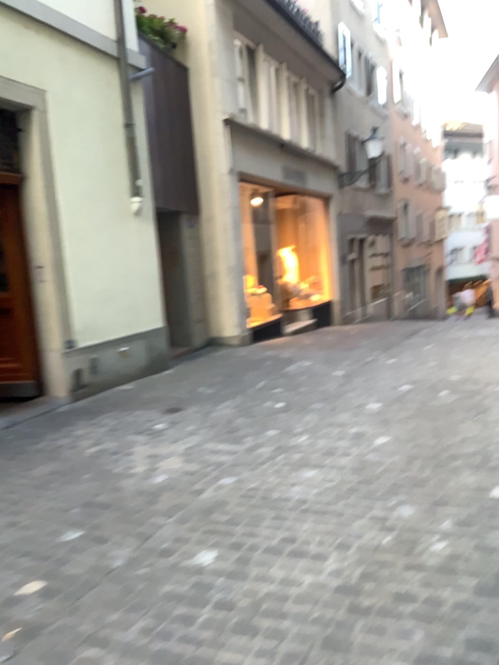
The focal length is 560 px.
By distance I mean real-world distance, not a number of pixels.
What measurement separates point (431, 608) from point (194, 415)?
124 inches

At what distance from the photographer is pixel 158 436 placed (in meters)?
4.38

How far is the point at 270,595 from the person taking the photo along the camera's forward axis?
7.23 feet

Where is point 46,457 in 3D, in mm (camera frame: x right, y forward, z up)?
(-1427, 3943, -935)

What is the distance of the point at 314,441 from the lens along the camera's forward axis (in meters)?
4.09

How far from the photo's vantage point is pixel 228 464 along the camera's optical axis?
370 cm

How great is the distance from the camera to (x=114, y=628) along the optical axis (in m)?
2.09

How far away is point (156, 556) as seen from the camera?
2.58 metres

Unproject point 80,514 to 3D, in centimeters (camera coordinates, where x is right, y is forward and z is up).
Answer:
(-92, 304, -103)

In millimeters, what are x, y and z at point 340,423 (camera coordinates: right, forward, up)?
(747, 4516, -797)

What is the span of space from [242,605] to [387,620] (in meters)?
0.55

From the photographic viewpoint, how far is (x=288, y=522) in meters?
2.81

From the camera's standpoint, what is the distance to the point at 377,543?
8.29ft

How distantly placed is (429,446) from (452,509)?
987mm

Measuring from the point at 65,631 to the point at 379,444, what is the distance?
8.03ft

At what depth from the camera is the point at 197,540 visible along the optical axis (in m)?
2.70
